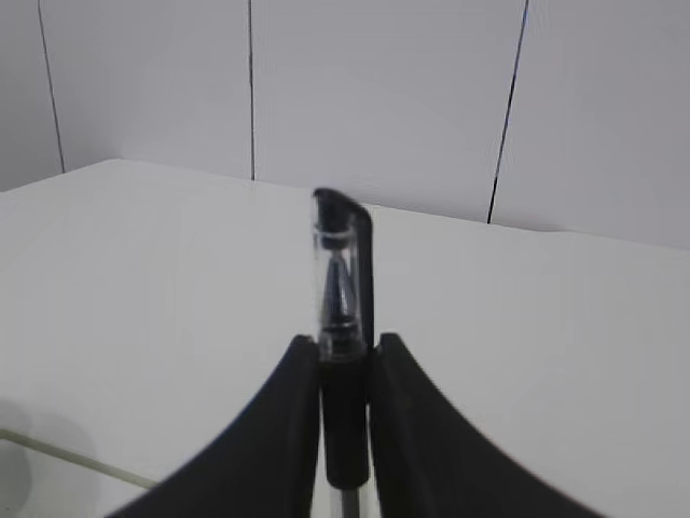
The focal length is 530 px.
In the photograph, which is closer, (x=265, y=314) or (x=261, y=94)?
(x=265, y=314)

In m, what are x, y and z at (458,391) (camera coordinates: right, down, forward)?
(0.089, 0.122, 0.423)

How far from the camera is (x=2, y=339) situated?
45.5cm

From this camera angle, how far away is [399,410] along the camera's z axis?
84 millimetres

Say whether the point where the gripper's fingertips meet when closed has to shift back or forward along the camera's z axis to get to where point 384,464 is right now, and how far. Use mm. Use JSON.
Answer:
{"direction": "back", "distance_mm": 25}

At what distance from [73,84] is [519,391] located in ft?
2.983

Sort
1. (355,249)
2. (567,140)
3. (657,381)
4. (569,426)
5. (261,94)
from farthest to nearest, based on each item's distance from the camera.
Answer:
(261,94) → (567,140) → (657,381) → (569,426) → (355,249)

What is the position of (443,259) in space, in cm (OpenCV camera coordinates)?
(11.9, 2.7, 65.4)

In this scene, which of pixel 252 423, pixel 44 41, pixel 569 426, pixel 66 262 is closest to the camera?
pixel 252 423

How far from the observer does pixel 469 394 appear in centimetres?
42.1

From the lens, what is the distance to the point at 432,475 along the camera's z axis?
2.65 inches

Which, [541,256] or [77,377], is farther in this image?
[541,256]

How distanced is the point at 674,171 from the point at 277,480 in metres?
0.773

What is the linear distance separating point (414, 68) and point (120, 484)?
0.622m

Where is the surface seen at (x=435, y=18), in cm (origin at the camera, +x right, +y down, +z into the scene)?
(11.8, -29.5, 71.7)

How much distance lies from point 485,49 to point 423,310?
0.385 metres

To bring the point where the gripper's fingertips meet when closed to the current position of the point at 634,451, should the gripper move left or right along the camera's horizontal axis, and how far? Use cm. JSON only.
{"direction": "right", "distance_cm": 20.2}

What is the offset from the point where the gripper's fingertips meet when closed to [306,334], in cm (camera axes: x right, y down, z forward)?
(-3.6, 6.3, 36.6)

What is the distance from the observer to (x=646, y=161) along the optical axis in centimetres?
70.1

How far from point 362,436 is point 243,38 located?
79.6cm

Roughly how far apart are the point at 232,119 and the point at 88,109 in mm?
293

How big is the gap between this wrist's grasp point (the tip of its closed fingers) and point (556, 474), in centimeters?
29.8

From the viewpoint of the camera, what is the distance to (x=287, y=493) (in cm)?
6.4

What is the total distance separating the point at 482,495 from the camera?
62 mm

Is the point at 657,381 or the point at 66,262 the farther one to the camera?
the point at 66,262

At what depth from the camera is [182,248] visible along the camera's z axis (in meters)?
0.644

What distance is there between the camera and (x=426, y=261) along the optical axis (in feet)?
2.114
